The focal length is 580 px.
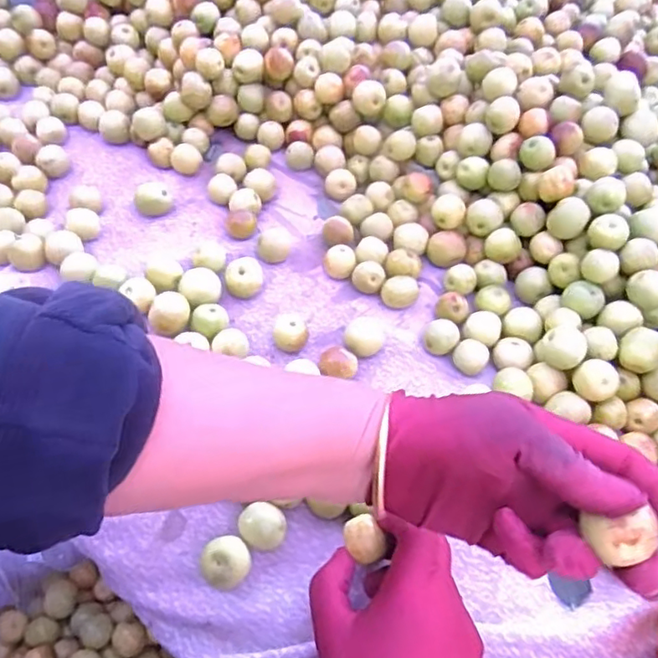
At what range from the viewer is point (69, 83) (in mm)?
623

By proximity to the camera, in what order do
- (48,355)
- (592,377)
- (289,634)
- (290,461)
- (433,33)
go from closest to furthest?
(48,355) → (290,461) → (289,634) → (592,377) → (433,33)

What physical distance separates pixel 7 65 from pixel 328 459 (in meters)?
0.60

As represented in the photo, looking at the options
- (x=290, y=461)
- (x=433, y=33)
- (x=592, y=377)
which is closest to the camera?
(x=290, y=461)

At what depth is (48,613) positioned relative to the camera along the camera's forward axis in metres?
0.57

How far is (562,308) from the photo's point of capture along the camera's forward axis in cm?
48.0

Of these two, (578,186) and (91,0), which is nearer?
(578,186)

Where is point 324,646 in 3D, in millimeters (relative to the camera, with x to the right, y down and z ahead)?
(-2, 170, 312)

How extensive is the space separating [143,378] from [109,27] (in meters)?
0.56

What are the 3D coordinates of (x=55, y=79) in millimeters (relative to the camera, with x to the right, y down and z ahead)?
(-297, -271, 634)

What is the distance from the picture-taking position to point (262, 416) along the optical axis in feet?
0.87

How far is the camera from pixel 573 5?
0.68 m

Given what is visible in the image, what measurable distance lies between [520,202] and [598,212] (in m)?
0.07

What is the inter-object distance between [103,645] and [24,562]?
10.8cm

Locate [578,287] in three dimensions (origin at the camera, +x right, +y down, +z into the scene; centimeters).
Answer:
(20.3, -3.4, 47.5)

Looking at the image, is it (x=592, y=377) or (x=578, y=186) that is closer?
(x=592, y=377)

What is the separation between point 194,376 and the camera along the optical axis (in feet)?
0.85

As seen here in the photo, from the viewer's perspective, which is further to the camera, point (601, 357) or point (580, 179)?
point (580, 179)

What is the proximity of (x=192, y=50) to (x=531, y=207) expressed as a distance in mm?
373

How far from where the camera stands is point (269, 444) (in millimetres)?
262

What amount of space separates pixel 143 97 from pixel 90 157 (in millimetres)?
85

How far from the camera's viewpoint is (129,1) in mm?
653

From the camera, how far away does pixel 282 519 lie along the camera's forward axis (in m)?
0.39
